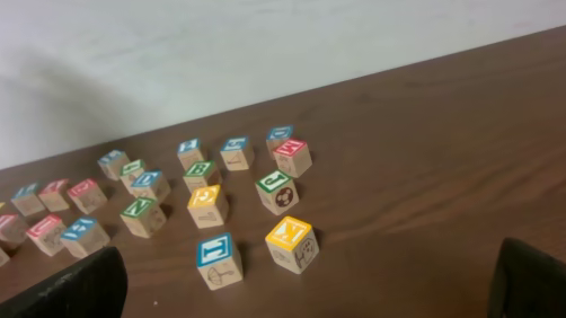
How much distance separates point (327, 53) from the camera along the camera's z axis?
0.591 m

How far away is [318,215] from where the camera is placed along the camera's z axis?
35.7 centimetres

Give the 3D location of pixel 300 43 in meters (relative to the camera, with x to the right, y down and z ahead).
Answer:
(0.029, -0.186, 0.581)

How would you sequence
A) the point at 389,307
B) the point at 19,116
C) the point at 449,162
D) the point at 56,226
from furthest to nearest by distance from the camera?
the point at 19,116, the point at 56,226, the point at 449,162, the point at 389,307

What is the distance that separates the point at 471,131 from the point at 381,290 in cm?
23.0

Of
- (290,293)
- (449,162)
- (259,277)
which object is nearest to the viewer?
(290,293)

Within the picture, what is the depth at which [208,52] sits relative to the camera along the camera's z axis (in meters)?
0.584

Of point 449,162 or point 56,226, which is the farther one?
point 56,226

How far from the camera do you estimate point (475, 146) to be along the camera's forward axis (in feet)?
1.242

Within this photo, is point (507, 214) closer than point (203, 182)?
Yes

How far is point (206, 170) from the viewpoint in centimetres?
42.6

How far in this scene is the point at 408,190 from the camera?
35.1cm

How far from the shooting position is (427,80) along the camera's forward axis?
0.533 meters

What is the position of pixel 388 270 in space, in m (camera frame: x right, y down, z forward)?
(0.083, 0.087, 0.285)

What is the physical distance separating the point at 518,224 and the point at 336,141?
22.6 centimetres

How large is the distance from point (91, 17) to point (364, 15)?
41.4cm

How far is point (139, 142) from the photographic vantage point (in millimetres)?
619

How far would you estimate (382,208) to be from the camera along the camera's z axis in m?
0.341

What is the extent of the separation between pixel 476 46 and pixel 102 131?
661 millimetres

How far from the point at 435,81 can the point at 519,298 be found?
49.3 cm

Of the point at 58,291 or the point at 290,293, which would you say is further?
the point at 290,293

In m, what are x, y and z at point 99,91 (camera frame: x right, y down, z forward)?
(-0.301, -0.111, 0.614)

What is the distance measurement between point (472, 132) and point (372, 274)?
0.219 m
